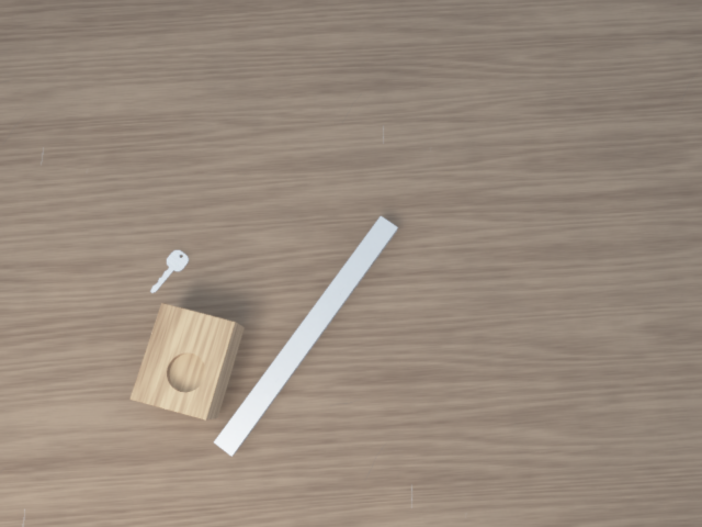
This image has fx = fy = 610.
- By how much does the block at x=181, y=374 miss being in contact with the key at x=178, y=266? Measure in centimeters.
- 3 centimetres
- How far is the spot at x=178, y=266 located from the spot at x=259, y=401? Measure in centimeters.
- 16 centimetres
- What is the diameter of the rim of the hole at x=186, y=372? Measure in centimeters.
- 4 centimetres
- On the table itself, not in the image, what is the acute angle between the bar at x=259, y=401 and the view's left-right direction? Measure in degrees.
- 54°
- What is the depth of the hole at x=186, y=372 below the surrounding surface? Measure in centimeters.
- 1 centimetre
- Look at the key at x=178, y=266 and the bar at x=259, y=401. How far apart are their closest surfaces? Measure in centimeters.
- 13 centimetres
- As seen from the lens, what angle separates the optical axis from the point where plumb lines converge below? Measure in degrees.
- 13°
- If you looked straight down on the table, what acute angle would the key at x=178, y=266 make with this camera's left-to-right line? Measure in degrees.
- 53°
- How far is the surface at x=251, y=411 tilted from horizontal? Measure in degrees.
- 0°
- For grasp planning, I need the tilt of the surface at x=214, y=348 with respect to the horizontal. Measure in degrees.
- 0°
